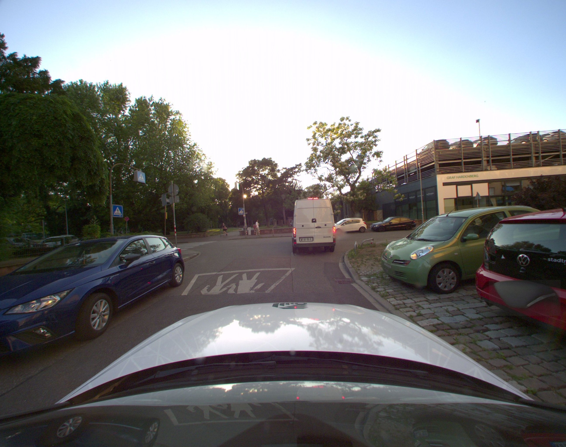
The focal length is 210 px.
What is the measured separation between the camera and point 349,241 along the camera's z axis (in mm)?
14686

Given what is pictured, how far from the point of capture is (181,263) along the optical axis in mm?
5900

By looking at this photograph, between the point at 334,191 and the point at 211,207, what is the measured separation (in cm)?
2341

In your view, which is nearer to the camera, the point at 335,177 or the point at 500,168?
the point at 335,177

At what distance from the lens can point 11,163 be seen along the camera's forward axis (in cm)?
581

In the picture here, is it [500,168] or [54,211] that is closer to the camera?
[500,168]

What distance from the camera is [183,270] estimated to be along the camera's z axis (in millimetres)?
5913

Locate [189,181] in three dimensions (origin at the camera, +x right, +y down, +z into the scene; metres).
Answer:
(-12.90, -5.39, 28.09)

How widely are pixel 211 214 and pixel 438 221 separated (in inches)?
1437

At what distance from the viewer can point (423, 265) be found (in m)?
4.15

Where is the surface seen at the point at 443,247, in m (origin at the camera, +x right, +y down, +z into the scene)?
(3.10, 0.49, 4.20)

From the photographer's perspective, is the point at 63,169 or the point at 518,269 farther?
the point at 63,169

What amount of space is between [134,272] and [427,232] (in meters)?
6.16

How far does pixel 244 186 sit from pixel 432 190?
30120mm

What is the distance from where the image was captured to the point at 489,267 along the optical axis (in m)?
2.87

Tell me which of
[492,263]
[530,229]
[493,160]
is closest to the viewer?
[530,229]

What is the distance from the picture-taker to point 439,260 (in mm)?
4411

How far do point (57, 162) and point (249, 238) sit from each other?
17369mm

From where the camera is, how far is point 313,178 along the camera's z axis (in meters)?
25.0

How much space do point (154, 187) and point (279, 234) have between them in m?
18.9

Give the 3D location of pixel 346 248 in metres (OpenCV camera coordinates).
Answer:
(3.25, 1.40, 11.61)

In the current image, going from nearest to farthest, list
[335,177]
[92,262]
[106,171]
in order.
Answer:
[92,262], [106,171], [335,177]

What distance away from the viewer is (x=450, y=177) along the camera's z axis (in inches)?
954
